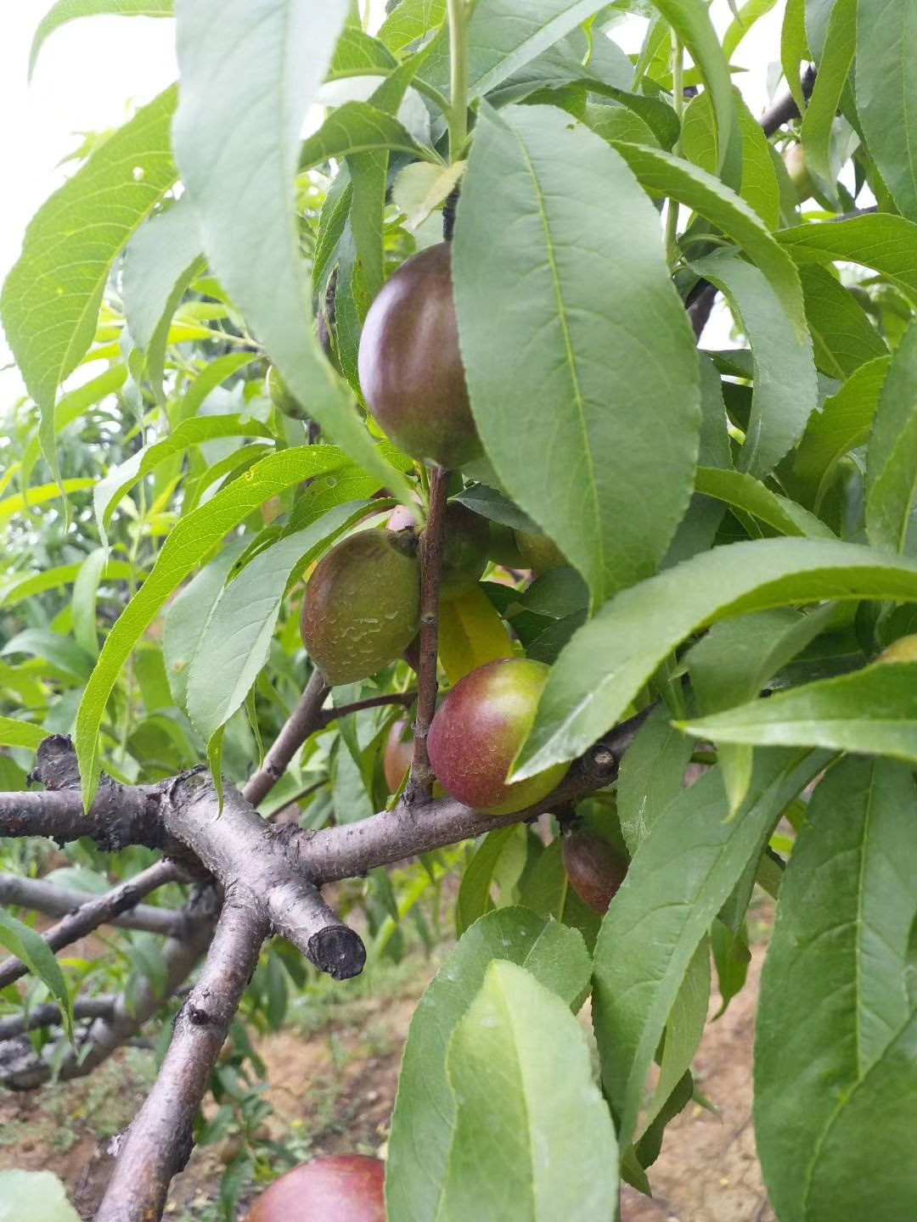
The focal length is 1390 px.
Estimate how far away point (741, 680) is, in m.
0.308
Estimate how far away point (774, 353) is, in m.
0.356
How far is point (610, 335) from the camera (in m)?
0.293
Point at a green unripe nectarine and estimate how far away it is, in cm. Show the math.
Position in the image: (491, 737)
Opposite edges: (482, 809), (502, 658)
Apparent size = sqrt((502 - 482)^2 + (809 - 658)^2) = 152 px
Actual size ≈ 4.1 cm
Distance = focal length * actual size / apparent size = 1390 * 4.1 / 152 = 37.5 cm
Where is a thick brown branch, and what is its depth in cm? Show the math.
Position in the image: (447, 818)
Opposite edges: (303, 866), (646, 715)
Apparent size = sqrt((646 - 303)^2 + (866 - 715)^2) = 375 px
Actual size ≈ 11.4 cm
Distance = focal length * actual size / apparent size = 1390 * 11.4 / 375 = 42.3 cm
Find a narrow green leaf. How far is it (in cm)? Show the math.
Position in the image: (575, 344)
Opposite edges: (520, 107), (627, 583)
Apparent size = sqrt((627 - 520)^2 + (583 - 107)^2) = 488 px
Actual size ≈ 10.3 cm
Distance = focal length * actual size / apparent size = 1390 * 10.3 / 488 = 29.3 cm
